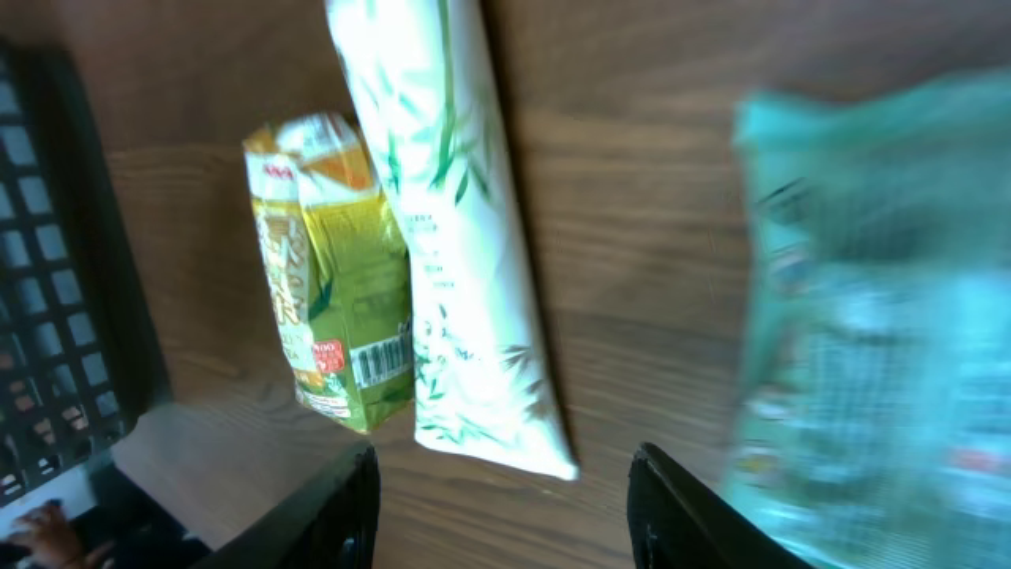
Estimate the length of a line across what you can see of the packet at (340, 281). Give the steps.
Physical size: about 13.6 cm
Endpoints: (304, 117), (372, 427)
Size in the image = sqrt((372 - 304)^2 + (427 - 117)^2) = 317 px
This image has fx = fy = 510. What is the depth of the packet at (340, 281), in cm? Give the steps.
Distance from the camera = focal length * physical size / size in the image = 510 * 13.6 / 317 = 21.9 cm
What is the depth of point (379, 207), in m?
0.221
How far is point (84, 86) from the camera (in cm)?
40.2
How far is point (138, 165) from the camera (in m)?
0.383
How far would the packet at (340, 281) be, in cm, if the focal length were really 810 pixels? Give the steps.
Distance from the camera = focal length * physical size / size in the image = 810 * 13.6 / 317 = 34.8 cm
